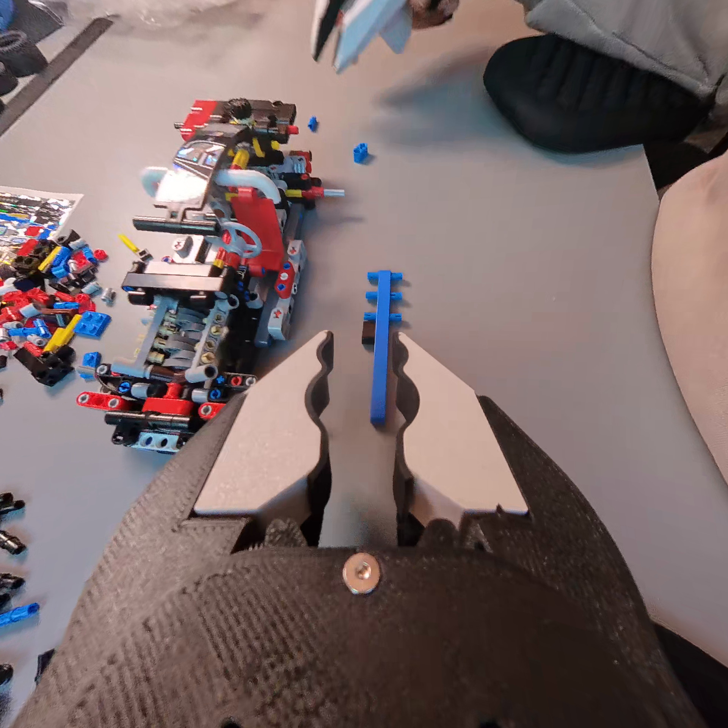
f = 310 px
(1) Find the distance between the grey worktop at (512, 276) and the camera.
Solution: About 206 mm
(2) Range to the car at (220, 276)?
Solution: About 151 mm
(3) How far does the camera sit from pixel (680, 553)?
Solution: About 140 mm
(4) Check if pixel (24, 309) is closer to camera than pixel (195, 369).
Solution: No
